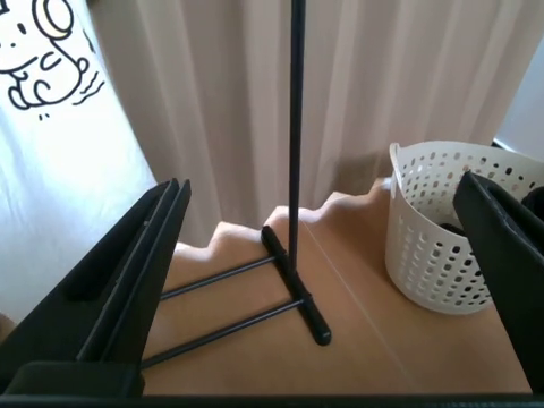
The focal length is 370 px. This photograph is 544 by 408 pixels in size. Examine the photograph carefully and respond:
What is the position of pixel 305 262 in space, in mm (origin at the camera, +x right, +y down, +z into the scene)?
(104, 177, 1130)

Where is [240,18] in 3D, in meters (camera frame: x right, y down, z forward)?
(-0.061, -0.369, 0.740)

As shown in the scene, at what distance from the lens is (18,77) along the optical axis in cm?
50.0

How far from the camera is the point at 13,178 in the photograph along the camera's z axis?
490 millimetres

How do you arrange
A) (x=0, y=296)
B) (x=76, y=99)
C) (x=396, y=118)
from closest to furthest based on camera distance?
(x=0, y=296) → (x=76, y=99) → (x=396, y=118)

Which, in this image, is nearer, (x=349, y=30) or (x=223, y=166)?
(x=349, y=30)

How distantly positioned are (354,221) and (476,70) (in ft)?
2.033

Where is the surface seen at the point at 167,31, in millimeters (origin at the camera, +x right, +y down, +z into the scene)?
(-201, -335, 727)

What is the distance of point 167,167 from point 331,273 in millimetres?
552

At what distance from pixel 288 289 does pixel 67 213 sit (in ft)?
2.030

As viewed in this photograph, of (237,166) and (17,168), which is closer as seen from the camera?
(17,168)

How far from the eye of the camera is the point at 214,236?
1217 mm

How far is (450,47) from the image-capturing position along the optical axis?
102.6 cm

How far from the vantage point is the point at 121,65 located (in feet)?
2.336

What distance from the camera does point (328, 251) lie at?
3.799ft

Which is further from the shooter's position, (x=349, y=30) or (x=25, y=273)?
(x=349, y=30)

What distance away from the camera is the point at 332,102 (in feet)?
3.198

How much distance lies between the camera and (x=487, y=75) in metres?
1.170

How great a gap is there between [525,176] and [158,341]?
1.046 meters

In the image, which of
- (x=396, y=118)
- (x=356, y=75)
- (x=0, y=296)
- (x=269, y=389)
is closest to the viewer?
(x=0, y=296)

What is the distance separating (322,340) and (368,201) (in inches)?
22.88

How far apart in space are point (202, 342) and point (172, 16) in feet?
2.433

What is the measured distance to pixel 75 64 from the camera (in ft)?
1.797
